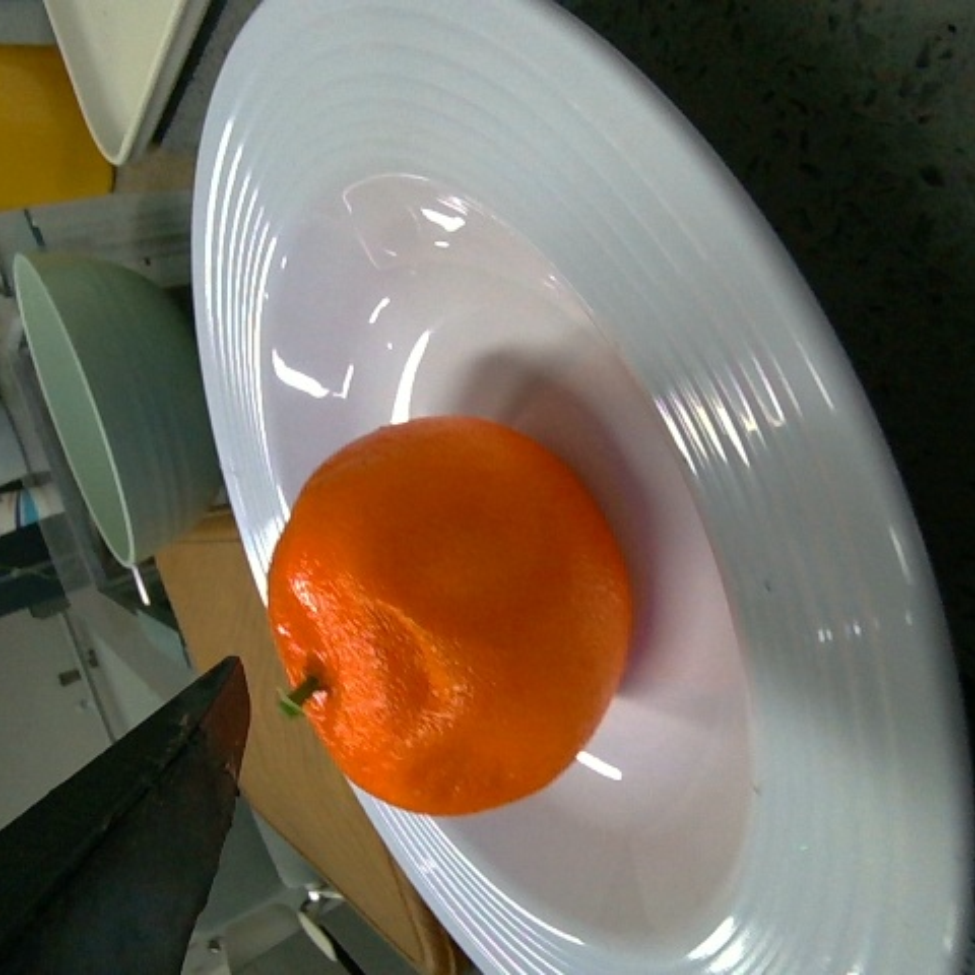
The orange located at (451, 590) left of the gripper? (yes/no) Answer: yes
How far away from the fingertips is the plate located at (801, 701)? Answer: It measures 2.8 cm.
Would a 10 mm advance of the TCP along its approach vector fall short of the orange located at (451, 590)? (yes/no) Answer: yes
